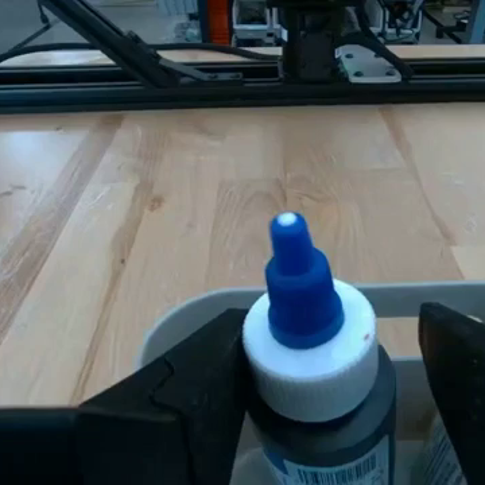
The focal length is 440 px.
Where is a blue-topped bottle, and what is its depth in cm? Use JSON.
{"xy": [322, 410], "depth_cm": 8.3}
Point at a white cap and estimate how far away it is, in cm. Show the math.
Position in the image: (313, 381)
Opposite edges: (250, 366), (376, 342)
Apparent span = √((376 − 250)² + (366 − 342)²) = 128 px
Physical span ≈ 2.4 cm
Depth = focal length × physical span / apparent span = 440 × 2.4 / 128 = 8.2 cm
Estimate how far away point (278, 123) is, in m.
0.381
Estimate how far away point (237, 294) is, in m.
0.124
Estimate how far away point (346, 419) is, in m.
0.086
